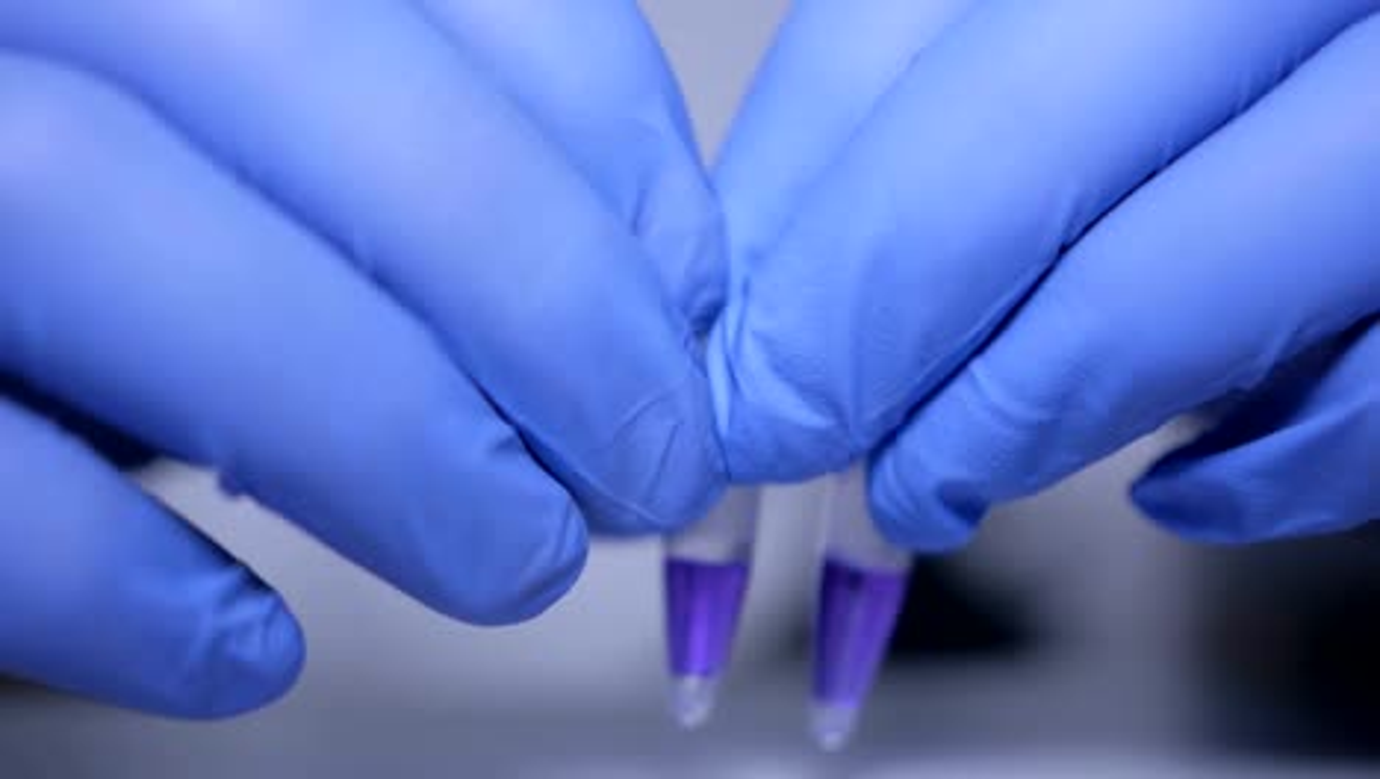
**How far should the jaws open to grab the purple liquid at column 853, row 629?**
0.006 m.

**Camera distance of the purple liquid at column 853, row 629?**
0.167 m.

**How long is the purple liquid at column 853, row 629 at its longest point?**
0.010 m.

